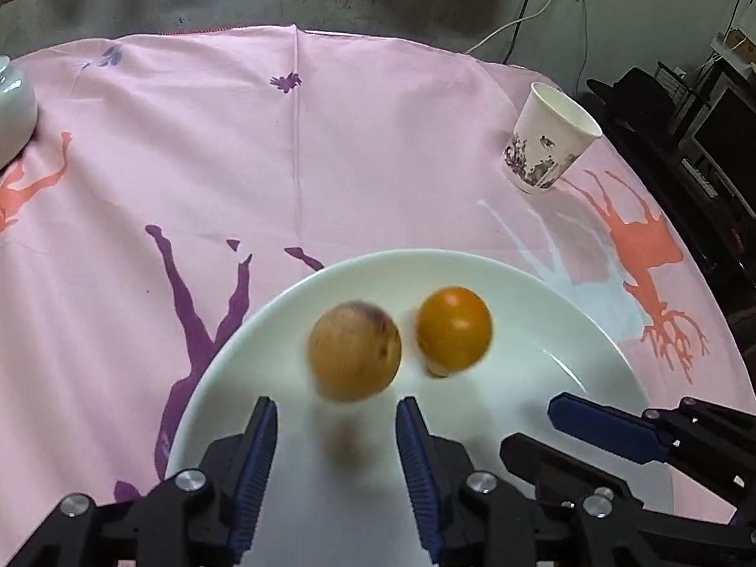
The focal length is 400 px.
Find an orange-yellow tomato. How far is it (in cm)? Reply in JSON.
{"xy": [455, 330], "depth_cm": 16.3}
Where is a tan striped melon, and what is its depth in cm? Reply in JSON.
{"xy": [354, 351], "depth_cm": 14.8}
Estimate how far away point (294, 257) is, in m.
0.225
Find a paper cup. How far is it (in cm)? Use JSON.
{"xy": [551, 138], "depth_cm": 25.8}
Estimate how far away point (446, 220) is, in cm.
26.5
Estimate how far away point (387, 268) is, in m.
0.191
